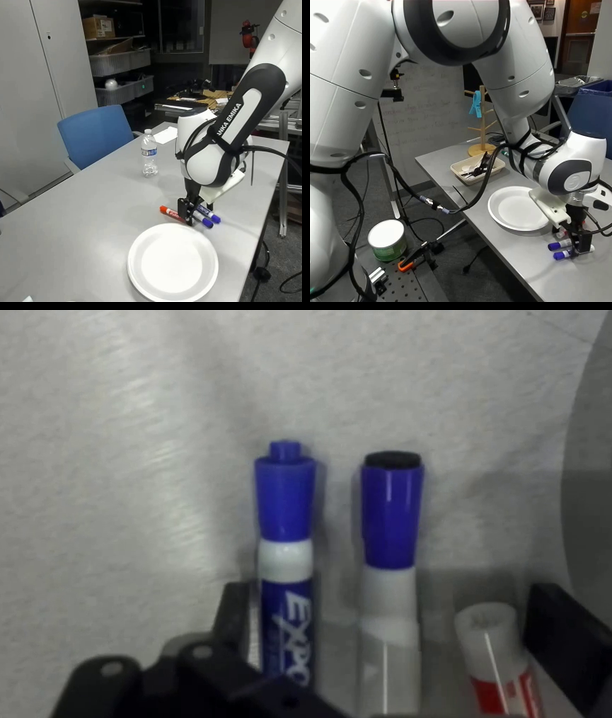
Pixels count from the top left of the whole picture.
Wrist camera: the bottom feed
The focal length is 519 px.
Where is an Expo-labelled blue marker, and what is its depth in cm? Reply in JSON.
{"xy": [285, 504], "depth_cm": 14.8}
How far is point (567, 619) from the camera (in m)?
0.135
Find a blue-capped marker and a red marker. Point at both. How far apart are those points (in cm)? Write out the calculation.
Blue-capped marker: pixel (391, 518), depth ≈ 14.8 cm
Red marker: pixel (500, 668), depth ≈ 15.2 cm
Gap across the image ≈ 5.4 cm
Depth gap = 15.2 - 14.8 = 0.4 cm
Straight-line distance = sqrt(gap across the image^2 + depth gap^2) = sqrt(5.4^2 + 0.4^2) = 5.4 cm
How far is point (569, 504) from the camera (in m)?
0.159
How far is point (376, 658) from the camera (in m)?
0.160
